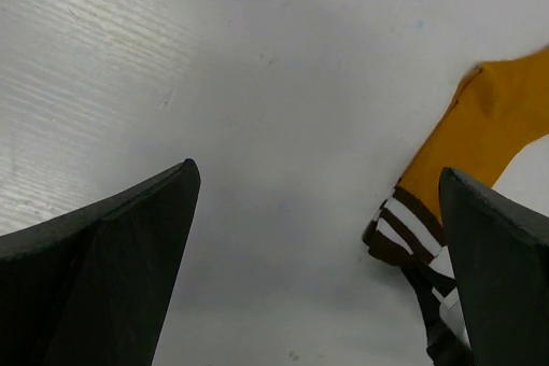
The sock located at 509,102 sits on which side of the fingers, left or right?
Aligning the TCP with the sock located at 509,102 requires a shift to the right.
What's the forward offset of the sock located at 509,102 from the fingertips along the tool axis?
Only counting the approach direction, the sock located at 509,102 is forward of the fingertip plane by 7.0 inches.
